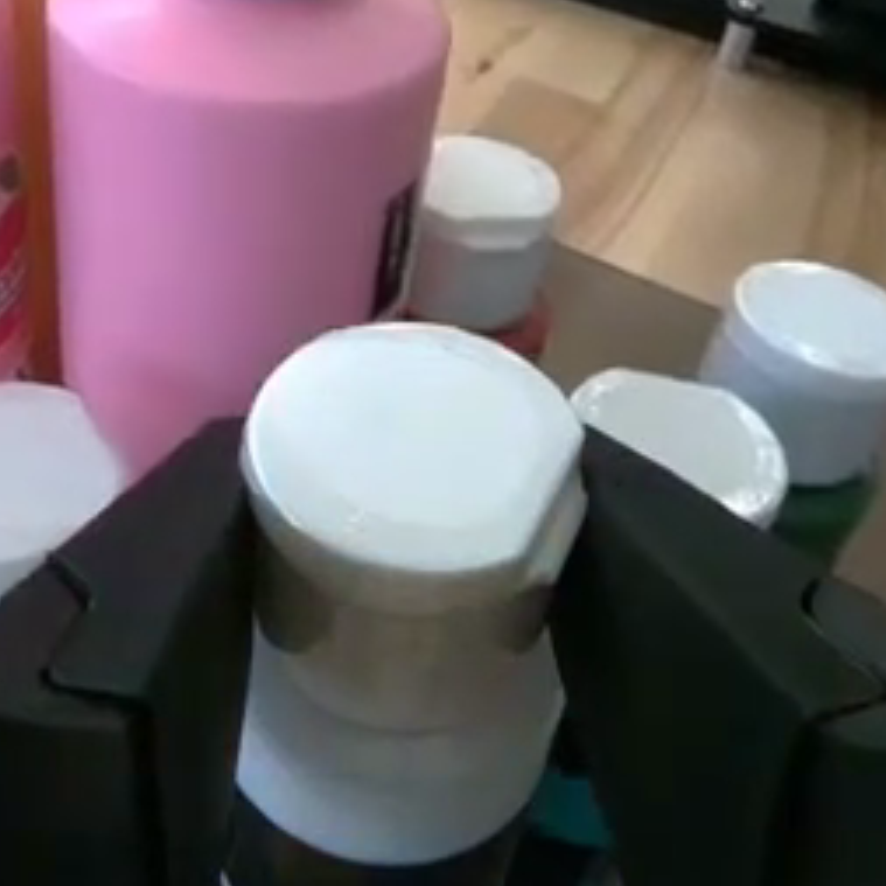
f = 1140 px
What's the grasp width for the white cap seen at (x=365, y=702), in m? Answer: Approximately 0.025 metres.
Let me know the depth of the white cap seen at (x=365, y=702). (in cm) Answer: Approximately 9.1 centimetres.
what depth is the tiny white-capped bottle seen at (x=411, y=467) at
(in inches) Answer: About 3.4 inches from the camera.
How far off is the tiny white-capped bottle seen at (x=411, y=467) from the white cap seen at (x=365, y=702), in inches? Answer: That's roughly 0.8 inches.
